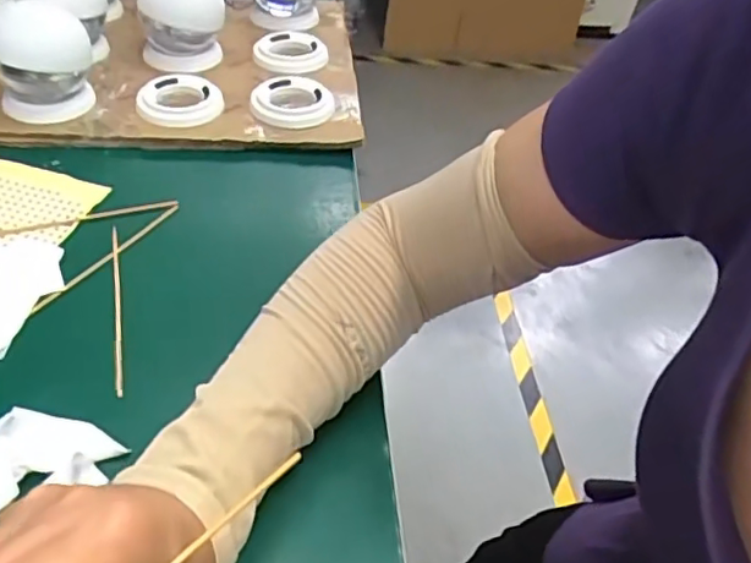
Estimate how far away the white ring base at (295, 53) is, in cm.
67.8
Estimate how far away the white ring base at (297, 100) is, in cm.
61.2
